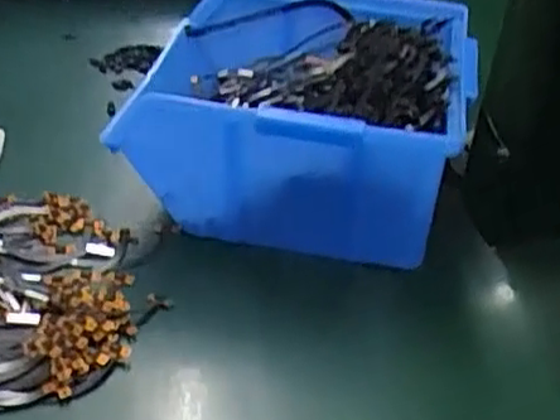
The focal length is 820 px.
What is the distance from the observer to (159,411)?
259 mm

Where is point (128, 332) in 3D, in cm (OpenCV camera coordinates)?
(-5.3, 4.3, 28.4)

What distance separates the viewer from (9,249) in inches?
12.53

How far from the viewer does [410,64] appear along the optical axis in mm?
309

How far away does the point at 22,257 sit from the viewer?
0.315 meters

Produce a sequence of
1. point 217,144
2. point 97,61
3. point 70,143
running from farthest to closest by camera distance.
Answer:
1. point 70,143
2. point 97,61
3. point 217,144

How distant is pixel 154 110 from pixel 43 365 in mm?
95

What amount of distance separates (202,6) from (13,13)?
23.1cm

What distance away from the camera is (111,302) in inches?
11.30

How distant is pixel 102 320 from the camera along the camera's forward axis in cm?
27.9

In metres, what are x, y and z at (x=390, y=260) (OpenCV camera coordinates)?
(0.043, 0.020, 0.320)

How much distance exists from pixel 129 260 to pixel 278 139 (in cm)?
8.1

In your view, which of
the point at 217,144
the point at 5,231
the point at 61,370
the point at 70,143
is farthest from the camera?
the point at 70,143

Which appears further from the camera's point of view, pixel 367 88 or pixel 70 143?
pixel 70 143

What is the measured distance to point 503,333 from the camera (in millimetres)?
332

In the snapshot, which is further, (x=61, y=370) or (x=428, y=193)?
(x=428, y=193)

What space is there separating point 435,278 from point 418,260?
0.035 ft

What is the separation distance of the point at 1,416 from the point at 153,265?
0.088 meters

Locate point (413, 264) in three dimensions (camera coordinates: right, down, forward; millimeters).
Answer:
(53, 22, 325)

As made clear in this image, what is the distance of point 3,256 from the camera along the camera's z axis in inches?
12.37

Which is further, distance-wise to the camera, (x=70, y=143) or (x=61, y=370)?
(x=70, y=143)

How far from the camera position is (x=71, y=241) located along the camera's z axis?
1.057 feet

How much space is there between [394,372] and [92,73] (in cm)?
23.3
